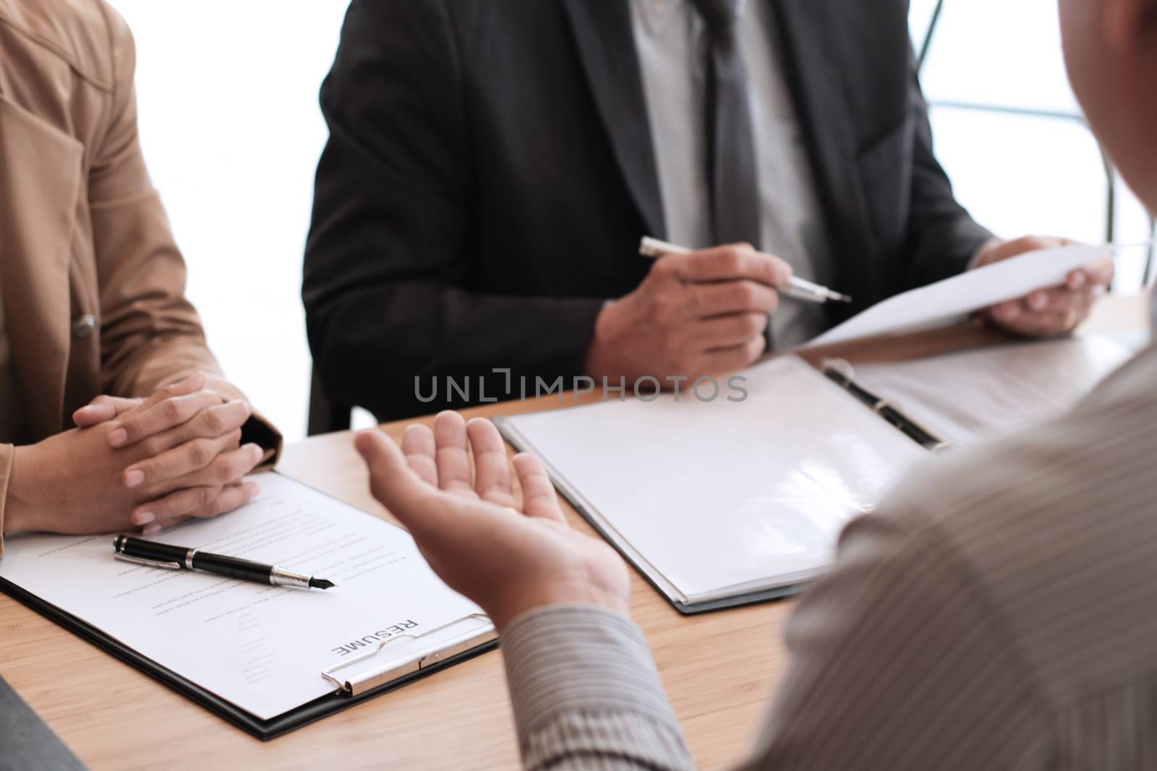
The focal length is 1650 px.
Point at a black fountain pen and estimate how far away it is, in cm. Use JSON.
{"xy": [210, 563], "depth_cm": 90.4}
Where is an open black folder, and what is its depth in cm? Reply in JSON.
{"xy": [782, 458], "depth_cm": 102.7}
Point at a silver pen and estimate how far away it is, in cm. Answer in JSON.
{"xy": [790, 291], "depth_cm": 114.4}
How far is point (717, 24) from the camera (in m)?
1.261
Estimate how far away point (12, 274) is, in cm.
105.8
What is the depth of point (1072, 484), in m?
0.626
